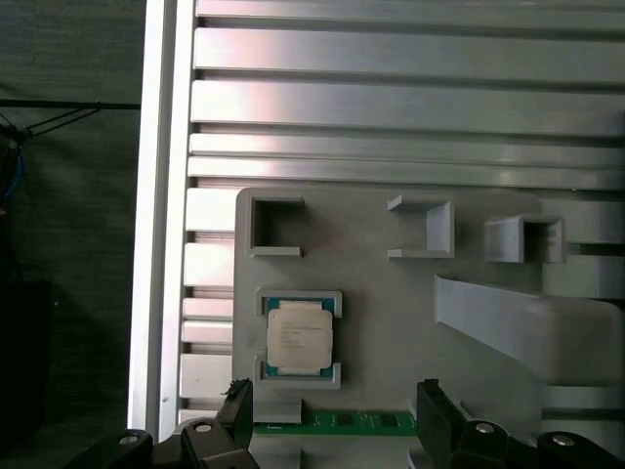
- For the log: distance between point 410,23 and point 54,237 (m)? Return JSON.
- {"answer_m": 1.186}
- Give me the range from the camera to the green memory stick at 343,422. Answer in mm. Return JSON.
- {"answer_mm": 253}
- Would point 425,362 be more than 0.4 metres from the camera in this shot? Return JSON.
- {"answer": false}
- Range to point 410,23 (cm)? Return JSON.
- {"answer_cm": 28.5}
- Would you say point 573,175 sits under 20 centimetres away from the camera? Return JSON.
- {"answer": false}
